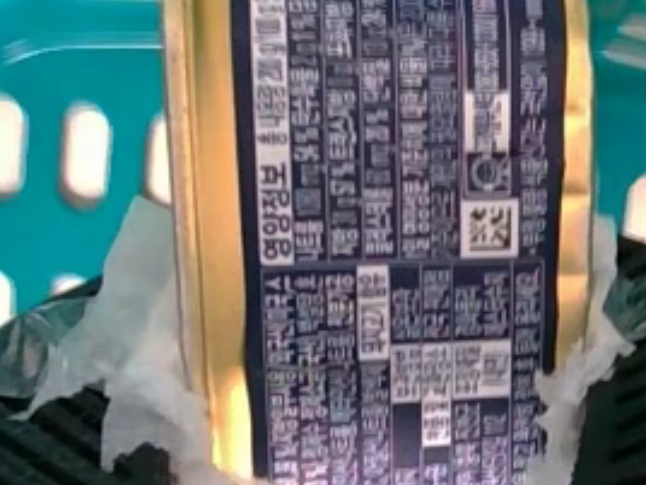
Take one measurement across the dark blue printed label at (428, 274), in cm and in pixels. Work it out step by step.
True span ≈ 3.5 cm
Edges: (248, 282), (556, 269)
Span in pixels = √((556 - 248)² + (282 - 269)²) = 308 px
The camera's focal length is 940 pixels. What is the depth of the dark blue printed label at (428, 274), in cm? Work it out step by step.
Distance from the camera = focal length × true span / span in pixels = 940 × 3.5 / 308 = 10.7 cm
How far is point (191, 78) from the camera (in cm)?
9.9
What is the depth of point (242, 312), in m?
0.103
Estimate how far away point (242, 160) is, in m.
0.101
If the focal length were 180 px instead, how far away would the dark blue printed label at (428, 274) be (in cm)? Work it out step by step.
Distance from the camera = focal length × true span / span in pixels = 180 × 3.5 / 308 = 2.0 cm
